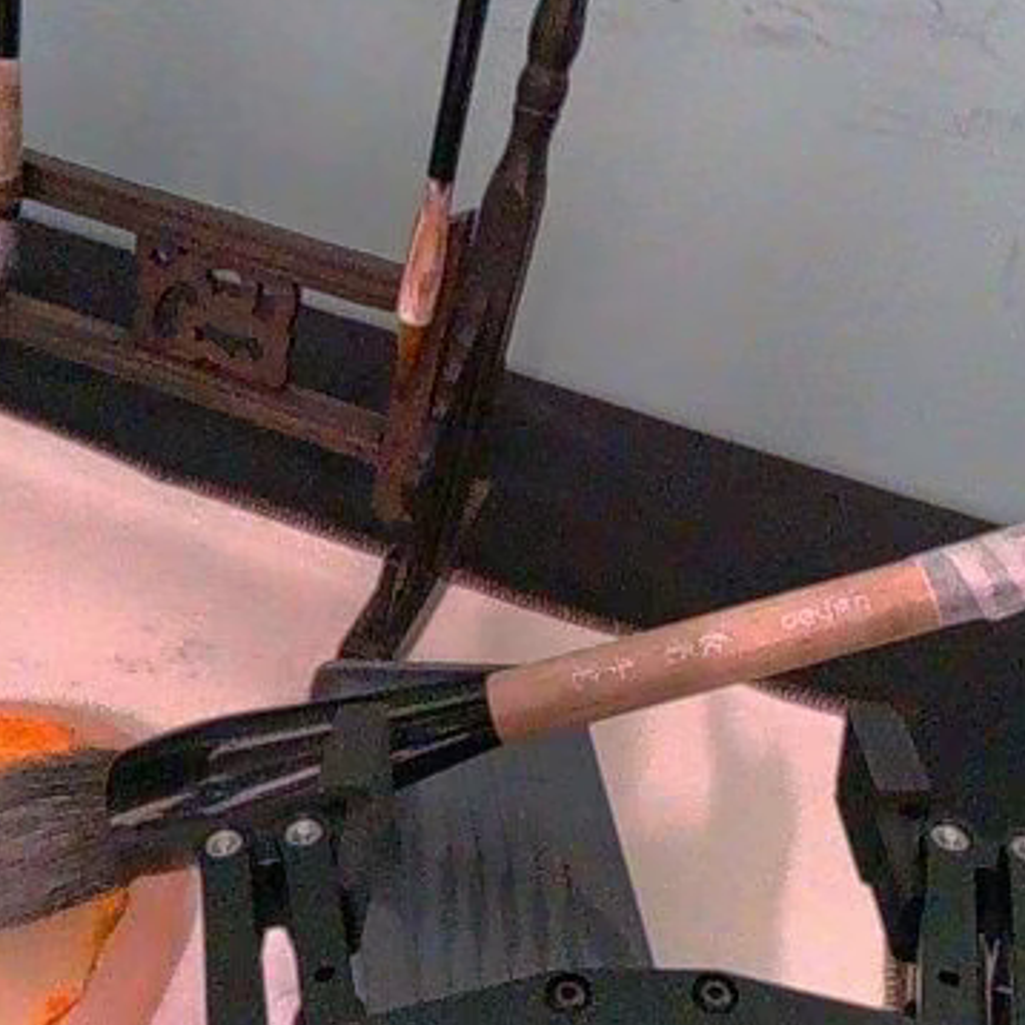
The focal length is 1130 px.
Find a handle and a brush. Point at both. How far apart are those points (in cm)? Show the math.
Handle: pixel (1020, 568), depth ≈ 19.4 cm
Brush: pixel (47, 834), depth ≈ 20.2 cm
Gap across the image ≈ 17.9 cm
Depth gap = 20.2 − 19.4 = 0.8 cm
Straight-line distance = √(gap across the image² + depth gap²) = √(17.9² + 0.8²) = 17.9 cm
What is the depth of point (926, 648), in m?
0.384
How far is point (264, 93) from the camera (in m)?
0.476
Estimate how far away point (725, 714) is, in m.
0.331
